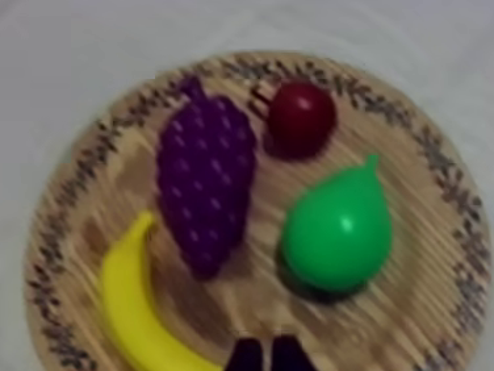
Moving the pear the greatest distance sideways to touch a side border, which border, left or right, would it touch?
left
If the banana were spun around to face directly toward the pear, which side of the picture would it be facing, right or left?
right
After turning this image 90 degrees to the left, is the banana in the top or bottom half?
bottom
